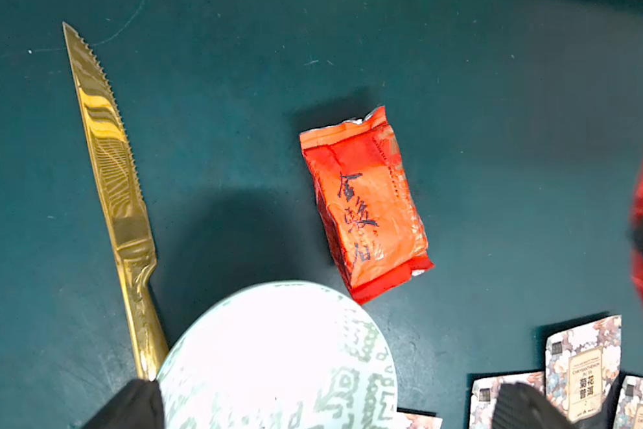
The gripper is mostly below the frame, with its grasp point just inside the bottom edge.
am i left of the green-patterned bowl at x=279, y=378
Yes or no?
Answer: no
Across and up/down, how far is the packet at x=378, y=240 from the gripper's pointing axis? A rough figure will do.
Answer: right: 3 centimetres and down: 6 centimetres
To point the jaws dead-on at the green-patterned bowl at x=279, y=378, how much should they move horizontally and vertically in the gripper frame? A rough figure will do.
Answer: left: 3 centimetres and down: 12 centimetres
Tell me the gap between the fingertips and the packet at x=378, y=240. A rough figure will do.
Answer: approximately 15 centimetres
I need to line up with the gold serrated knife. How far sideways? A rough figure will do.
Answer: left: 11 centimetres
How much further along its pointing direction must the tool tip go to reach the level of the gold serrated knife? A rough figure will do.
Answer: approximately 13 centimetres
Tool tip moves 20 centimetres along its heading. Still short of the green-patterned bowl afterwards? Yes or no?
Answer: no
